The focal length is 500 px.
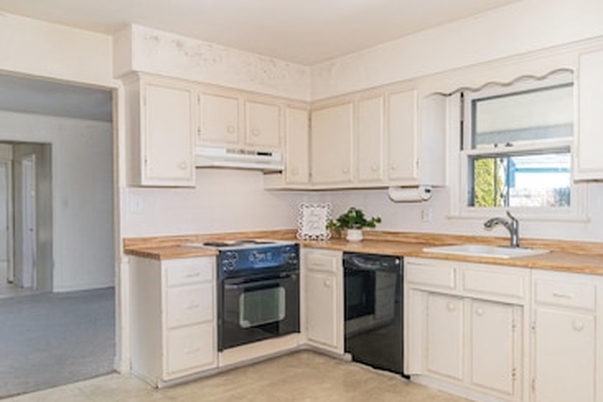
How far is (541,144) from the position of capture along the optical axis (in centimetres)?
327

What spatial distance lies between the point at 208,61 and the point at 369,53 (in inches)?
50.4

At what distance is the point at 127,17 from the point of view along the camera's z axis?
12.0ft

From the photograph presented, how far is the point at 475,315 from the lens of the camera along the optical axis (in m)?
2.96

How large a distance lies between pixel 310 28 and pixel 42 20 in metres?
1.80

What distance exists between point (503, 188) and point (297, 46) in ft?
6.54

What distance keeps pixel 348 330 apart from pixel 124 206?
1931mm

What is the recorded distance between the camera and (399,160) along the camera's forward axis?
3.86 meters

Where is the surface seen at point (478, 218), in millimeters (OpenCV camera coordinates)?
(1335, 130, 3617)

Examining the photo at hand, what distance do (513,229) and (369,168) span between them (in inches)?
51.4

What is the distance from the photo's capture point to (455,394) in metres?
3.11

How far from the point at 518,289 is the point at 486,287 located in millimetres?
210

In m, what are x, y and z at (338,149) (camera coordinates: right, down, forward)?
(0.34, -0.45, 4.40)

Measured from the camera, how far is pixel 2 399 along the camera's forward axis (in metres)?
3.54

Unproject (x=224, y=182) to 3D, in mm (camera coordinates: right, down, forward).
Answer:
(-632, -158, 4545)

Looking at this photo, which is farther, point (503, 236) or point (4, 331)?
point (4, 331)

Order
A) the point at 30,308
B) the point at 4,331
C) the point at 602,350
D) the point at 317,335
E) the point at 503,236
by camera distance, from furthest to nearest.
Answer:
1. the point at 30,308
2. the point at 4,331
3. the point at 317,335
4. the point at 503,236
5. the point at 602,350

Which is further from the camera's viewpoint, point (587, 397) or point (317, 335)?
point (317, 335)

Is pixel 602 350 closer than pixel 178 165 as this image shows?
Yes

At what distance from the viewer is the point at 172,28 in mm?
3859

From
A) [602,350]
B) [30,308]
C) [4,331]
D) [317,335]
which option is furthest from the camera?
[30,308]

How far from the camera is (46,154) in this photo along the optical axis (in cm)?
792

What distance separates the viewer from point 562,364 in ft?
8.10
